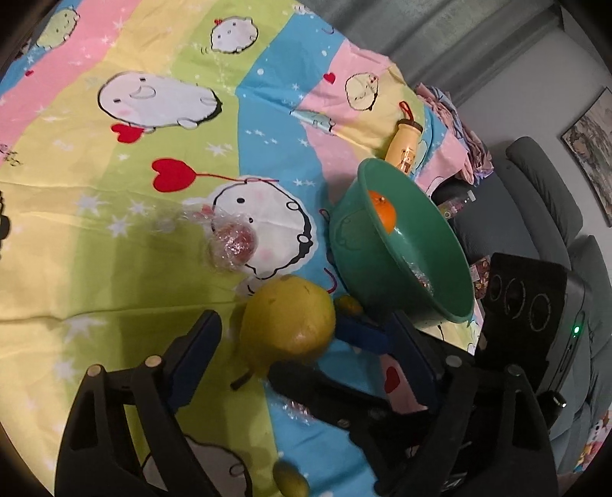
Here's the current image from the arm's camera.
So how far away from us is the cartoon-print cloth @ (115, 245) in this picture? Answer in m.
0.111 m.
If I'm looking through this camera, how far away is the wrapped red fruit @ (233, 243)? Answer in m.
0.144 m from the camera.
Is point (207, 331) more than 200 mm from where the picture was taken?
nope
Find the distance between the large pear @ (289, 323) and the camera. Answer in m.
It's roughly 0.115 m from the lens.
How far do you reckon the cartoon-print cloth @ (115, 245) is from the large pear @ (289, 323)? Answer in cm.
Around 11.8 cm, point to point.
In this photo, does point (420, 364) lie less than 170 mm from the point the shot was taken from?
yep
